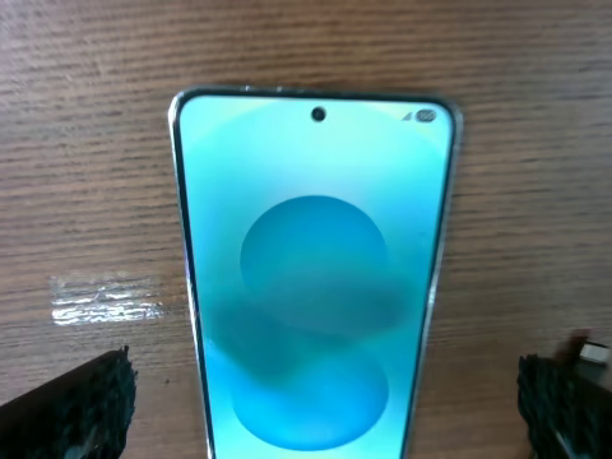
Of the surface at (125,389) and the surface at (579,259), the camera is farther from the surface at (579,259).
Between the surface at (158,427) and the surface at (130,68), the one closer to the camera is the surface at (130,68).
The distance between the lens and the surface at (448,130) is 0.11 m.
The camera sees the surface at (114,125) at a depth of 0.11 m.
The surface at (480,227) sits 0.12 m from the camera.
